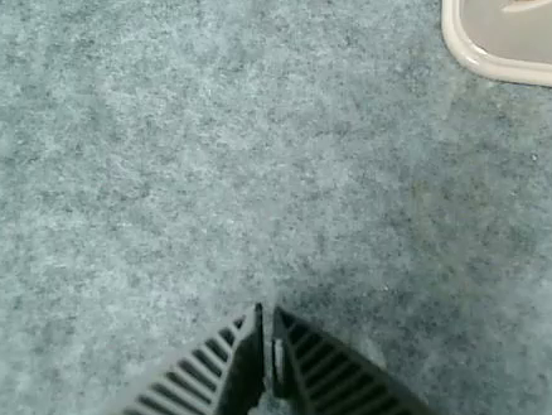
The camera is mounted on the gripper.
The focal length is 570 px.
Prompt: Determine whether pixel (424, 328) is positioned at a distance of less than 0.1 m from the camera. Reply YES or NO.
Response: NO

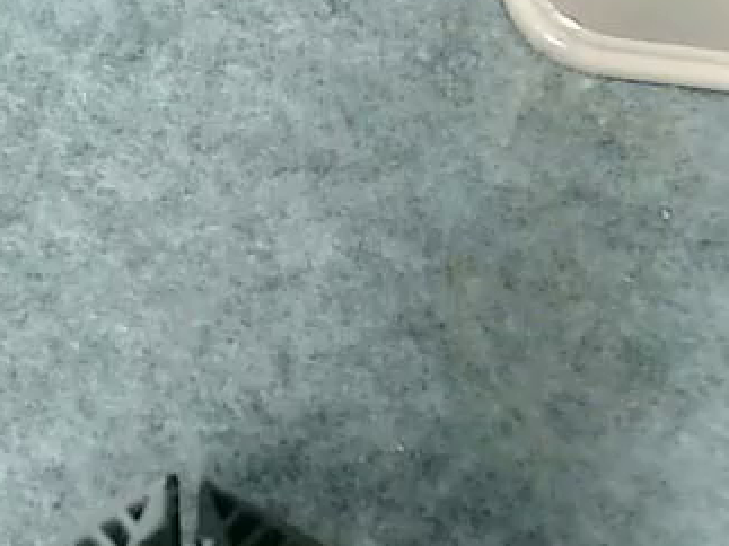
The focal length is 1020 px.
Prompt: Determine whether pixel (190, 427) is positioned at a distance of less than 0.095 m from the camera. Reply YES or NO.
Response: NO

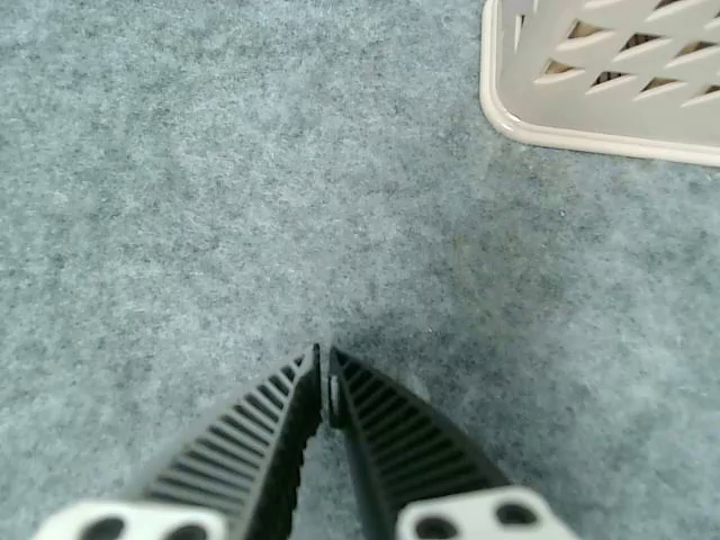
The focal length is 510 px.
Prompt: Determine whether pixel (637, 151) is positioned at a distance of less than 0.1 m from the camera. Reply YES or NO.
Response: NO

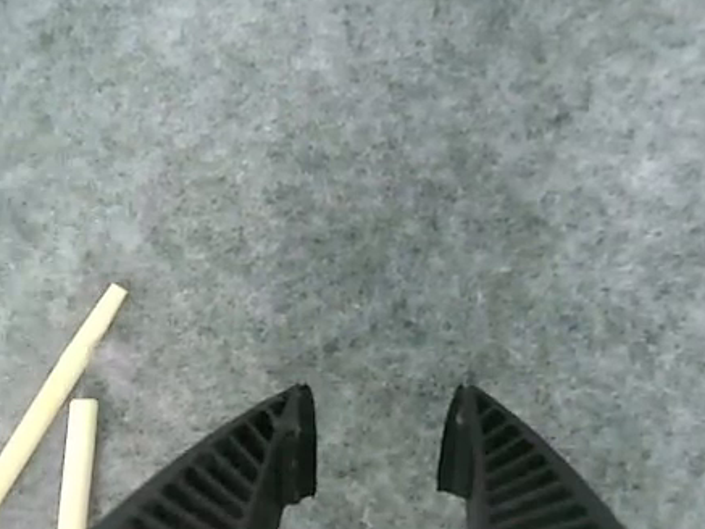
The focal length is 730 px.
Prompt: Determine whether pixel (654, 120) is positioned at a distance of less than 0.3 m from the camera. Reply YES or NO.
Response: YES

